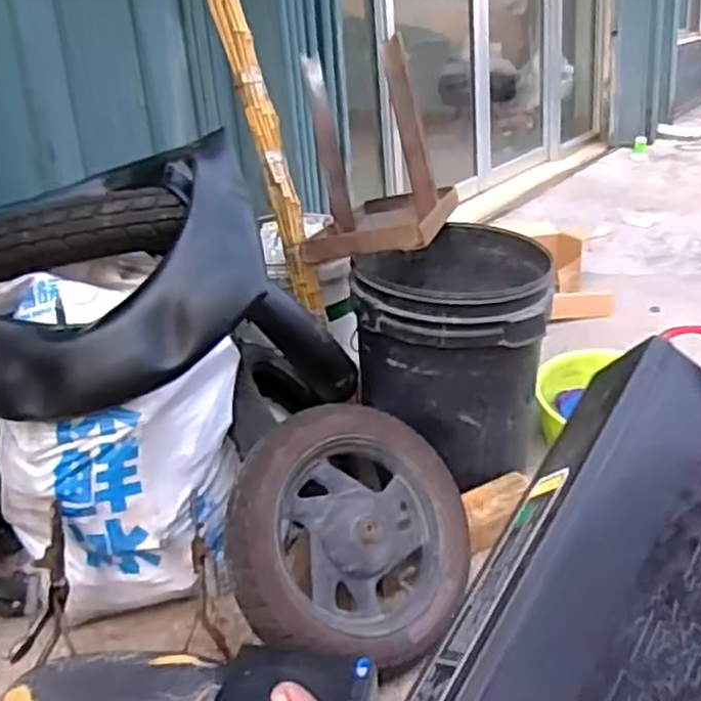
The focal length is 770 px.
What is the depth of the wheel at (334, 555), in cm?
108.4
